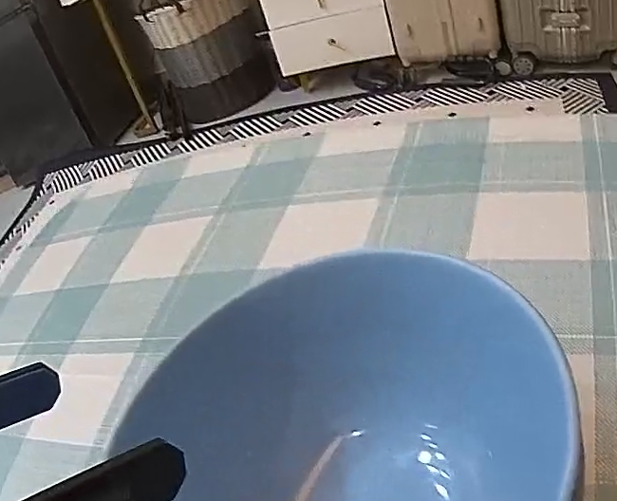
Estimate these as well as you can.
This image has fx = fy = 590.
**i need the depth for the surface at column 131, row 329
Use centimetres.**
approximately 45.3 centimetres

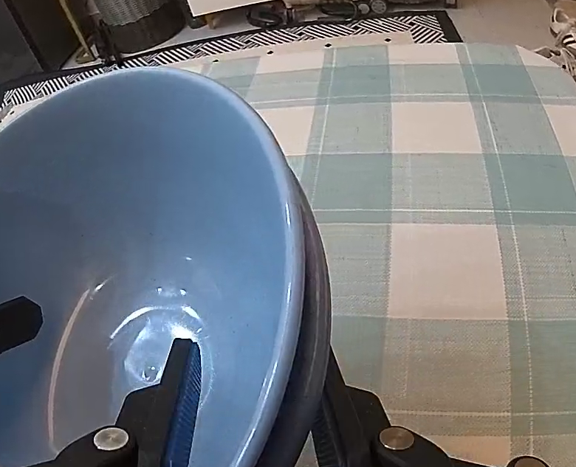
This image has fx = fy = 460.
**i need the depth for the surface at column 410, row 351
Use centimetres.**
approximately 27.2 centimetres

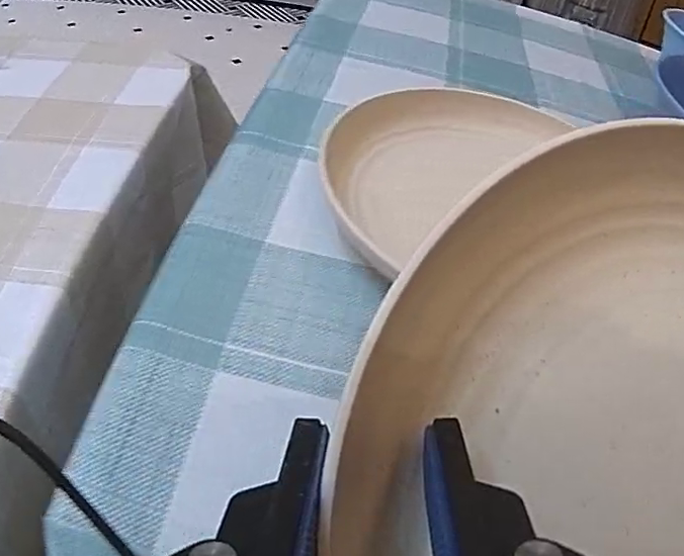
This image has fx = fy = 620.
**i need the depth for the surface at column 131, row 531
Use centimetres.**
approximately 21.1 centimetres

